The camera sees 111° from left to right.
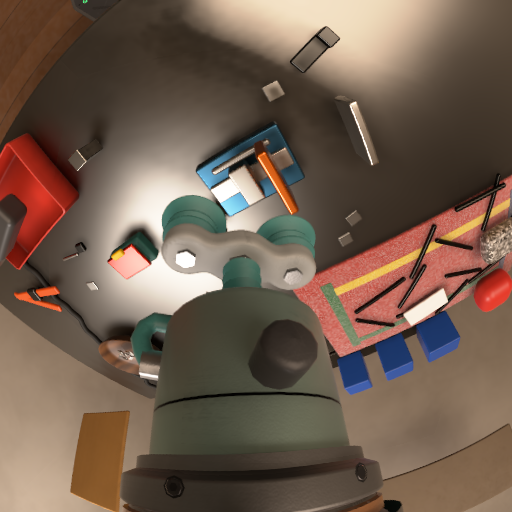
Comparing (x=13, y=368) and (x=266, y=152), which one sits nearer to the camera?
(x=266, y=152)

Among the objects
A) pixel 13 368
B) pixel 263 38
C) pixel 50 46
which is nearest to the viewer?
pixel 263 38

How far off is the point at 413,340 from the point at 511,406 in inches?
41.42

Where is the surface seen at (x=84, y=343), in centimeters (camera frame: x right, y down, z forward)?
(-57.2, 29.2, 71.7)

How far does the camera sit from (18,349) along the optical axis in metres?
1.343

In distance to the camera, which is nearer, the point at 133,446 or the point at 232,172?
the point at 232,172

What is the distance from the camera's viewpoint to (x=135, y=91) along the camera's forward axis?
306 mm

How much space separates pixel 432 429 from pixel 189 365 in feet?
7.103

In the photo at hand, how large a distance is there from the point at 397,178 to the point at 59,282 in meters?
0.793

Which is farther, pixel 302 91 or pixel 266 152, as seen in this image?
pixel 302 91

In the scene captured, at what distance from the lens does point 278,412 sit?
0.044m

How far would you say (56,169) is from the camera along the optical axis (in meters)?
0.356

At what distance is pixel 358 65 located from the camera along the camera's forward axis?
0.977 feet

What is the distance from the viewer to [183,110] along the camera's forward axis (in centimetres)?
33.5

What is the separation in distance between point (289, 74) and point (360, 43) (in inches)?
4.82

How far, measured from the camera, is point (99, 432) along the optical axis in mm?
967

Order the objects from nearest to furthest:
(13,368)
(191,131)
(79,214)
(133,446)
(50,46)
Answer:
(191,131)
(79,214)
(50,46)
(13,368)
(133,446)

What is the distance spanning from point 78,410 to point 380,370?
2531 mm

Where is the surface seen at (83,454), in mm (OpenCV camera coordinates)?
(-910, 1047, 897)

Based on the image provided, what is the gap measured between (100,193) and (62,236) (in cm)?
15.7

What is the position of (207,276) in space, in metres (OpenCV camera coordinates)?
(-0.102, 0.043, 0.547)

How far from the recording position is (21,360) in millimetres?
1327

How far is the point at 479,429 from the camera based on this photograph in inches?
42.44
